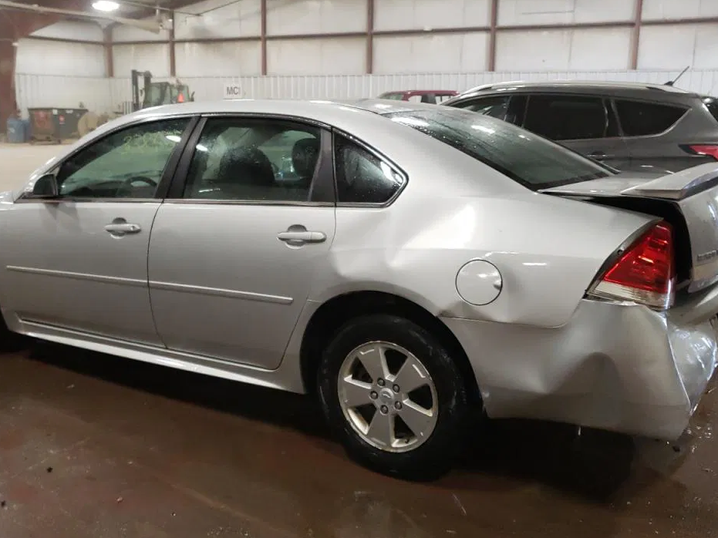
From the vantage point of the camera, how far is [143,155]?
137 inches

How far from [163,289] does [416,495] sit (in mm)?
1394

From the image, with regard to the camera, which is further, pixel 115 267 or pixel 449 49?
pixel 449 49

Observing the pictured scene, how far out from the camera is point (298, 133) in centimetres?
306

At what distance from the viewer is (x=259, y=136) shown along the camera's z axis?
3170mm

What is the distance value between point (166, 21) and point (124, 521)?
2616 cm

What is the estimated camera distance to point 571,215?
2.45 metres

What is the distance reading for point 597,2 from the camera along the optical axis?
19969mm

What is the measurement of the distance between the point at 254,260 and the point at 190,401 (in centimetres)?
103

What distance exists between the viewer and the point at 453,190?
2616 millimetres

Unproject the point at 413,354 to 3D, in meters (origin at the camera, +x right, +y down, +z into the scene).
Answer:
(0.19, 0.30, 2.63)

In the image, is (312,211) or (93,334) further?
(93,334)

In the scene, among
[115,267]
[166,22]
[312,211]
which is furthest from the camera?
[166,22]

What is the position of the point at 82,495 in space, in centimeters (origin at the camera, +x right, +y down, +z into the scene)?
(-102, 83, 267)

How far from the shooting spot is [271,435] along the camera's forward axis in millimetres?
3218

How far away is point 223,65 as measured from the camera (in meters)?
26.4

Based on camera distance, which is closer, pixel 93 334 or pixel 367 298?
pixel 367 298

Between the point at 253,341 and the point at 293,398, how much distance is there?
0.73 metres

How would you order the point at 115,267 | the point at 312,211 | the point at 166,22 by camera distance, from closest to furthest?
1. the point at 312,211
2. the point at 115,267
3. the point at 166,22

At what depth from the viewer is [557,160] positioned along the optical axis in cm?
318

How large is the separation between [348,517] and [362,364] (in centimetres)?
55

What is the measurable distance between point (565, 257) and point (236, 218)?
133 centimetres

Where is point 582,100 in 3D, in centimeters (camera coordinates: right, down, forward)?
(181, -137, 613)
